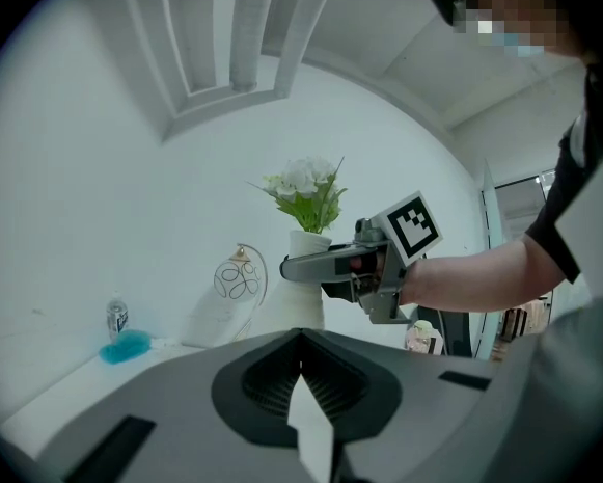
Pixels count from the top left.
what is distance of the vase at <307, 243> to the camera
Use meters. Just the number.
0.193

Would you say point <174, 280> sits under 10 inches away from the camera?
no

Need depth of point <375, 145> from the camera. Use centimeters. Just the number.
81.7

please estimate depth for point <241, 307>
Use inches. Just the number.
20.7

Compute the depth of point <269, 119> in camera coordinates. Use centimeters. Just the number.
65.3

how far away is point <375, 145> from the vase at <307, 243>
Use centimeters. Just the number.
95.3

